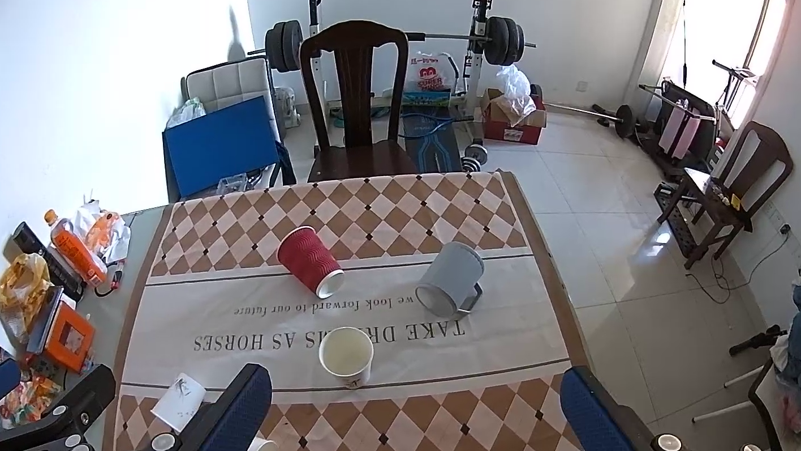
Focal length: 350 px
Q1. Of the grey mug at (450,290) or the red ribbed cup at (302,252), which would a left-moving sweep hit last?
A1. the red ribbed cup

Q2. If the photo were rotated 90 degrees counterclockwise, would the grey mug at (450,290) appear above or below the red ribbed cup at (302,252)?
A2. above

